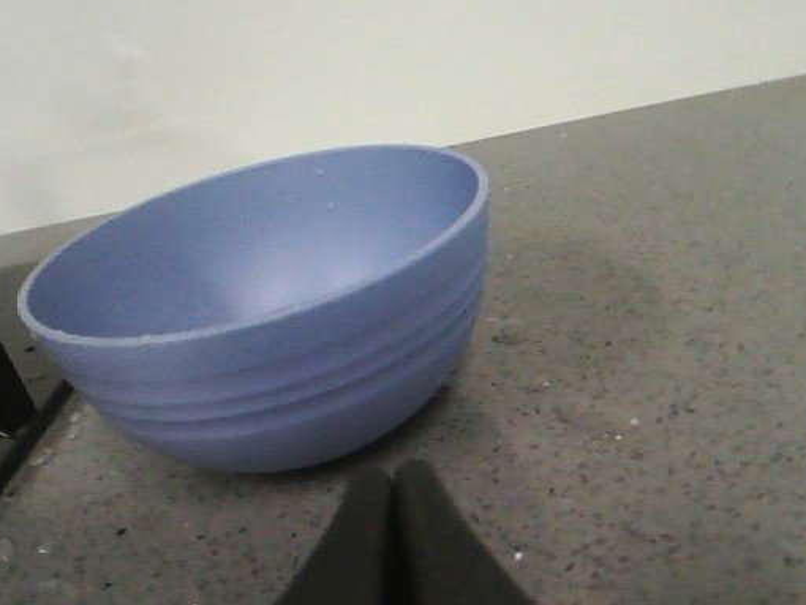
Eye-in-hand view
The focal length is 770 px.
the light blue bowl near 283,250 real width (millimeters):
120
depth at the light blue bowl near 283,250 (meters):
0.32
